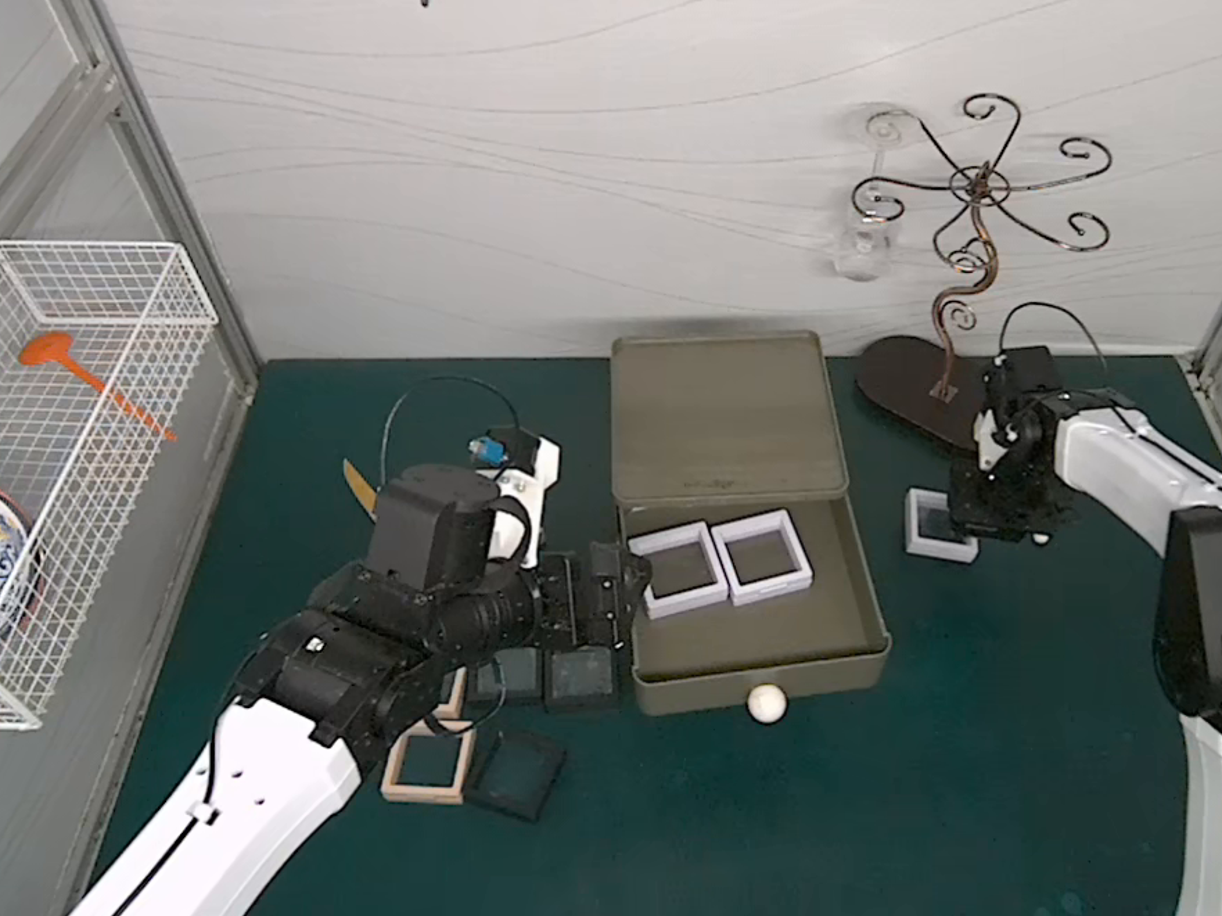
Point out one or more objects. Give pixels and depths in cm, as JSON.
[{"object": "clear wine glass", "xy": [880, 130], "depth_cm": 97.4}, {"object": "orange plastic spoon", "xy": [50, 348], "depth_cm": 79.9}, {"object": "brown metal jewelry stand", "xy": [937, 390], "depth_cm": 118.7}]
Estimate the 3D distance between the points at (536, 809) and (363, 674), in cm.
41.5
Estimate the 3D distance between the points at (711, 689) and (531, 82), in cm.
60.7
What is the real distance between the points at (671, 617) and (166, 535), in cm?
61.5
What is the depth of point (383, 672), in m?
0.519
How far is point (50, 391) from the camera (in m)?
0.777
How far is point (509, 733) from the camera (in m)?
0.922
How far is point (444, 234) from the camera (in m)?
1.123
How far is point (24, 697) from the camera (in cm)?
59.0
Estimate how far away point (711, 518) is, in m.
0.878
